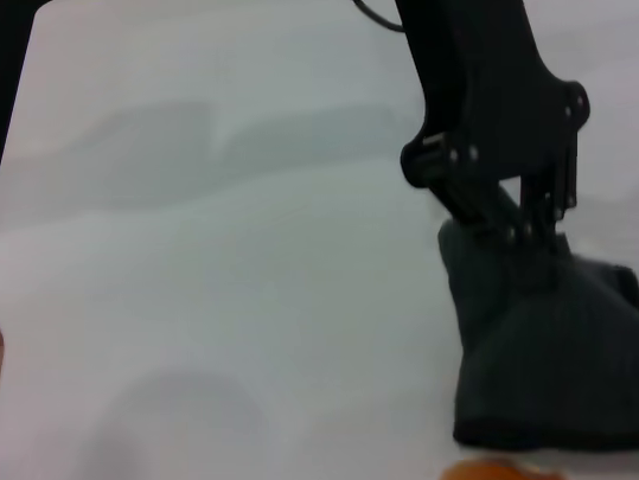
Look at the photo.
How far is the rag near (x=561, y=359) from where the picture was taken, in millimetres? Around 289 millimetres.
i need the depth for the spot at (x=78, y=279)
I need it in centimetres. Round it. It's 40 centimetres away.
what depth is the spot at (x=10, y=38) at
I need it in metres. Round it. Close to 1.24 metres.
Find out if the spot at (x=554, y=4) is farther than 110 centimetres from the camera nope
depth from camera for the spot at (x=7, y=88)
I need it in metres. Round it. It's roughly 1.30 metres from the lens.
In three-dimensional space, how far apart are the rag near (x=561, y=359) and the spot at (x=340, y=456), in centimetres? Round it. Best guess: 10 centimetres.
